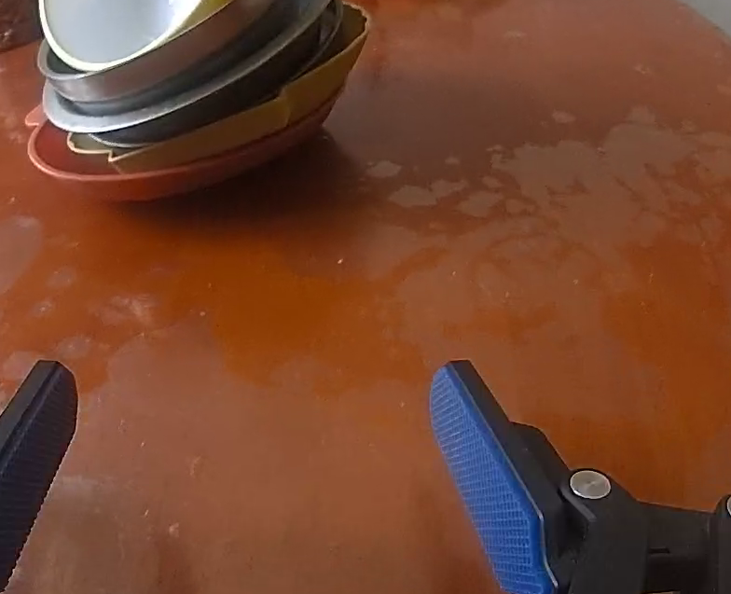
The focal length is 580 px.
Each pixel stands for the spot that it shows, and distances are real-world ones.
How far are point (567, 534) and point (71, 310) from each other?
179mm

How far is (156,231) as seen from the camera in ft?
0.73

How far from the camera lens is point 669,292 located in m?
0.18

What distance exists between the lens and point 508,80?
304 mm

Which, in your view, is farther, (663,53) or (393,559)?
(663,53)

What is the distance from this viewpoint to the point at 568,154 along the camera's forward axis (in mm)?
246

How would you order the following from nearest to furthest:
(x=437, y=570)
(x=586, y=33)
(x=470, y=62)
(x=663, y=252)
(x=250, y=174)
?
1. (x=437, y=570)
2. (x=663, y=252)
3. (x=250, y=174)
4. (x=470, y=62)
5. (x=586, y=33)

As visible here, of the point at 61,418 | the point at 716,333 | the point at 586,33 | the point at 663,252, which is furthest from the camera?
the point at 586,33

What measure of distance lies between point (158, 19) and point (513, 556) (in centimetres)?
24.7

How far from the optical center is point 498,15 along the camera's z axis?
389mm

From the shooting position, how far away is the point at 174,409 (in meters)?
0.16

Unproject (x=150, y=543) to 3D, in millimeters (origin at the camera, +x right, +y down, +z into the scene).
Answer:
(-51, 64, 129)

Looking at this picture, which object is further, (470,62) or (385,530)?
(470,62)

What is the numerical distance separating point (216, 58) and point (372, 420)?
129 millimetres

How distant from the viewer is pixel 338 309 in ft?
0.61

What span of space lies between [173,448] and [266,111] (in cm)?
12.1

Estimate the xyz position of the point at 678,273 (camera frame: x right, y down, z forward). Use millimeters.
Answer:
(115, -4, 188)

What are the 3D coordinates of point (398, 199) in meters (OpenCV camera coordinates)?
(0.014, -0.039, 0.228)

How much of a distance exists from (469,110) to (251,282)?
153 mm

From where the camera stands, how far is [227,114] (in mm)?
193

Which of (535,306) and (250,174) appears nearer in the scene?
(535,306)

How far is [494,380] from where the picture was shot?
0.16 m

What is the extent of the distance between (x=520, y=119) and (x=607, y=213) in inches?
3.17
